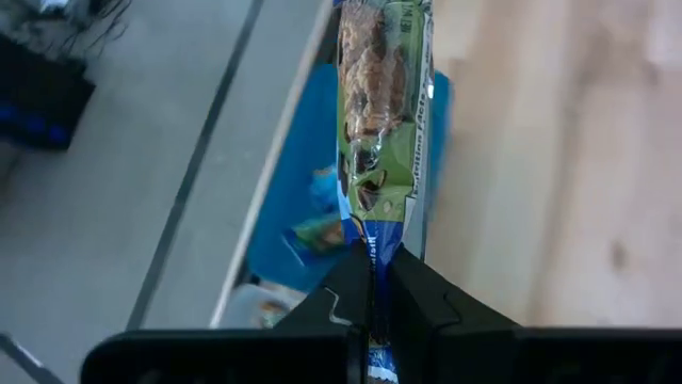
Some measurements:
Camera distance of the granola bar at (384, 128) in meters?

0.10 m.

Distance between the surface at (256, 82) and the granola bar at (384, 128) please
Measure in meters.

1.67 m.

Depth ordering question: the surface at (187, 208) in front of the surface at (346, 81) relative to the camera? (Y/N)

N.

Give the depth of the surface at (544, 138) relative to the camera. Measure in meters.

0.28 m.

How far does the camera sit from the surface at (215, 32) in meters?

1.85 m.

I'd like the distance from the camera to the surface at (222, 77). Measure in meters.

1.73 m.

